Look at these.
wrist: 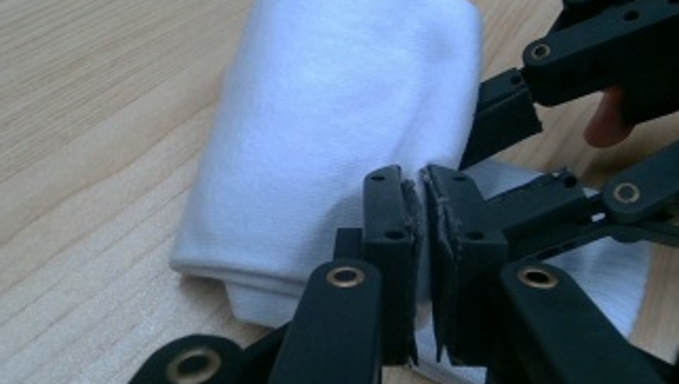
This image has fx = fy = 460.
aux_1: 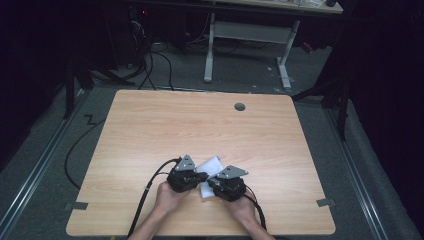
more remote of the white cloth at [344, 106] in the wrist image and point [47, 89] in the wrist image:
Point [47, 89] in the wrist image.
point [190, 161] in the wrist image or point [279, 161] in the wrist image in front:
Point [279, 161] in the wrist image.
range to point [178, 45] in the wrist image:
0.171 meters.
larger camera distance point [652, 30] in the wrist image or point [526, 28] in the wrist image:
Point [526, 28] in the wrist image.
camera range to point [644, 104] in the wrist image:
0.133 meters.
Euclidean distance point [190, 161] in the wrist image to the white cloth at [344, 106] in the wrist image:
0.067 meters.
